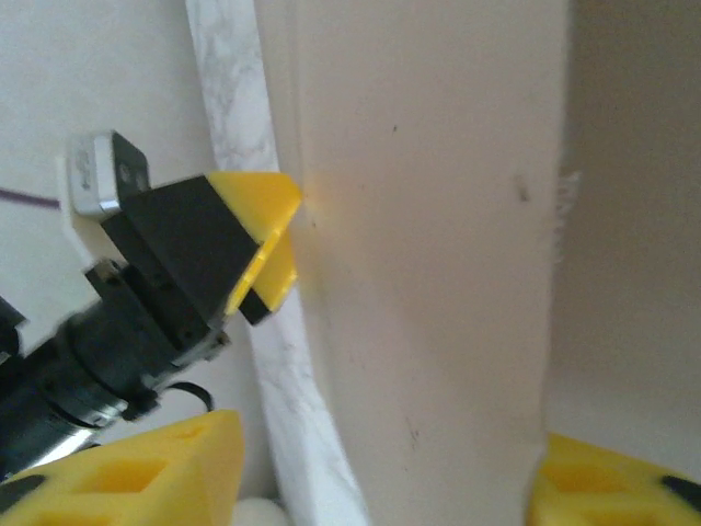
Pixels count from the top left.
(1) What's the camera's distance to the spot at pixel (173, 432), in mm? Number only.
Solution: 79
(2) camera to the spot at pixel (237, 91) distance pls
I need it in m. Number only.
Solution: 0.363
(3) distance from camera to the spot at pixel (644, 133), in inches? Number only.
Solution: 4.2
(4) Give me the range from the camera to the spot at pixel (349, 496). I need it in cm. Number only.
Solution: 34.7
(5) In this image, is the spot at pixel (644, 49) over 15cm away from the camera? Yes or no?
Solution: No
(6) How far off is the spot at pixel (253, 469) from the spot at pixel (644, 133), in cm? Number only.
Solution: 58.6
